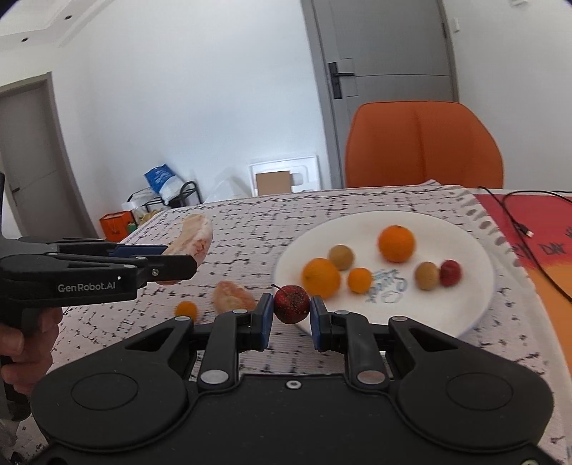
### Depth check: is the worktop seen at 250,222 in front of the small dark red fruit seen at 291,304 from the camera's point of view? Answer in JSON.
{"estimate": false}

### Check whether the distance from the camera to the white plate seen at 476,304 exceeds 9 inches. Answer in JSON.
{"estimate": false}

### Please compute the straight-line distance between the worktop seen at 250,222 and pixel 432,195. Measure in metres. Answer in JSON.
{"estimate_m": 0.311}

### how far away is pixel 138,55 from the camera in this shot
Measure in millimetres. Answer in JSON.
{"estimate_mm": 1471}

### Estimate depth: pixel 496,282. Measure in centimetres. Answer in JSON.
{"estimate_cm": 21.2}

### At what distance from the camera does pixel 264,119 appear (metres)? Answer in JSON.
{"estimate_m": 1.624}

